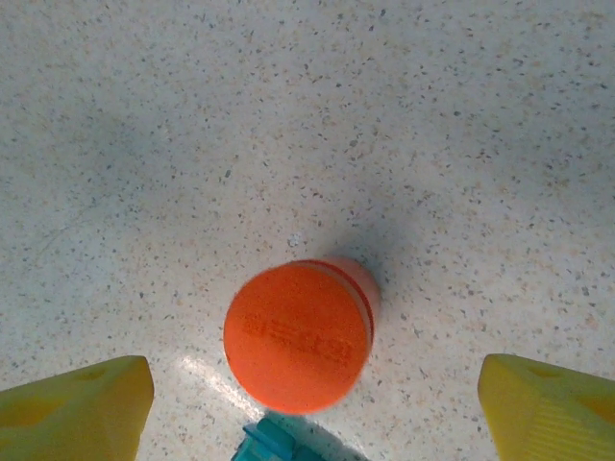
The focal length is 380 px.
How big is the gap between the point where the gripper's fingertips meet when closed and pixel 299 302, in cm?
3.6

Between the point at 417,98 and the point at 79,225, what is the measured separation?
25.4 cm

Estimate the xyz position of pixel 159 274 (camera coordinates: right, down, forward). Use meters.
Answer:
(-0.104, 0.028, 0.261)

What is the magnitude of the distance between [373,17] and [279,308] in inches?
7.91

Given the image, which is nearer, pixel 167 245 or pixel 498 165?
pixel 498 165

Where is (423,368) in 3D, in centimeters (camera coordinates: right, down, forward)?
(6.7, 7.9, 22.0)

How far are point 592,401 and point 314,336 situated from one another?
7.5 cm

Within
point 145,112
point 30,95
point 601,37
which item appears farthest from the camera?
point 30,95

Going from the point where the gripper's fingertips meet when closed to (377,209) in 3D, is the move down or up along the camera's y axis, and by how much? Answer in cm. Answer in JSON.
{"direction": "up", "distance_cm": 5.0}

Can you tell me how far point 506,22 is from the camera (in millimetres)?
218

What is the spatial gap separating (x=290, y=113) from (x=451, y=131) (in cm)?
10.0

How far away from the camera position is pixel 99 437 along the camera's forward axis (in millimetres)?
72

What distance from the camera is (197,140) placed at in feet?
0.851

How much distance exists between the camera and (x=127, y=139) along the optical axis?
0.272m

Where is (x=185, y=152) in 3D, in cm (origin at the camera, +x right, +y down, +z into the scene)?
(-8.5, -5.7, 26.1)

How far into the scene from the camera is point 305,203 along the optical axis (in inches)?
9.47

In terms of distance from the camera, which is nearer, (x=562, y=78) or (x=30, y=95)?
(x=562, y=78)

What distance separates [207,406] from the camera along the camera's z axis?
9.81 inches

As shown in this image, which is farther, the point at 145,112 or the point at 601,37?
the point at 145,112

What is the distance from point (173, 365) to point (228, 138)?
0.159 metres

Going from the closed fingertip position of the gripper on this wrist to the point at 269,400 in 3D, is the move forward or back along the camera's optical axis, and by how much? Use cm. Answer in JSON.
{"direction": "forward", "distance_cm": 3.3}

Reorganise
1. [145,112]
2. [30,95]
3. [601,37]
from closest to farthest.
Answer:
[601,37] → [145,112] → [30,95]

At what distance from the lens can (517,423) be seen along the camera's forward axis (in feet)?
0.256

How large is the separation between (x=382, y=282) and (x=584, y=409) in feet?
0.535

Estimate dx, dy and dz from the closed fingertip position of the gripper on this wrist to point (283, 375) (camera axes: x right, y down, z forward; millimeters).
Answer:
(-10, 13, 33)

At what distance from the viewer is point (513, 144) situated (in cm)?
21.4

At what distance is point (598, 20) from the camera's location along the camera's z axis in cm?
20.7
